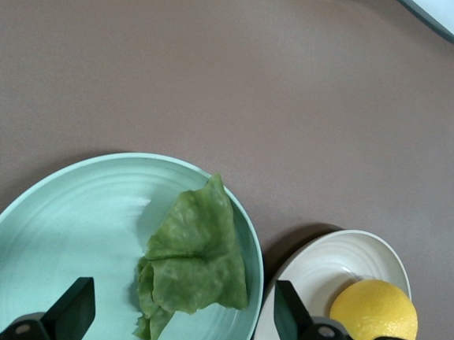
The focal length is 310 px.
To point right at the plate near [87, 220], I need to shift 7 centimetres to the left and 3 centimetres up.
To line up with the lemon, the gripper must shift right.
